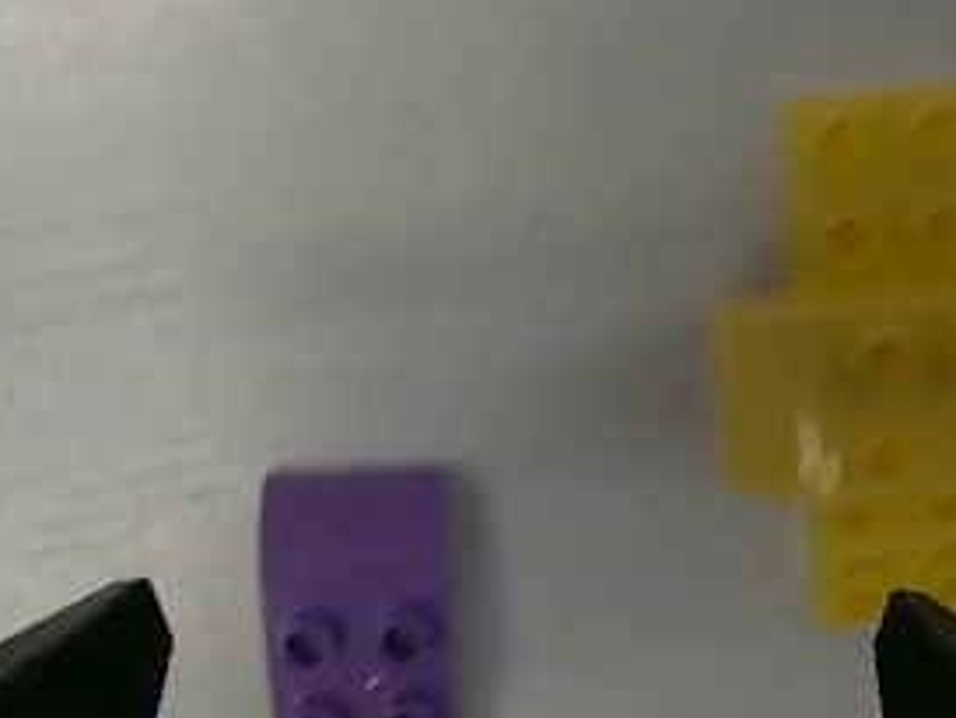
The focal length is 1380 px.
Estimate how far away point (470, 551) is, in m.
0.249
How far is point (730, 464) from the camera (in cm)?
23.1
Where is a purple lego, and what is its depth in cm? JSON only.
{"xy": [351, 541], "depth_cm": 22.9}
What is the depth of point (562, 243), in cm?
23.4
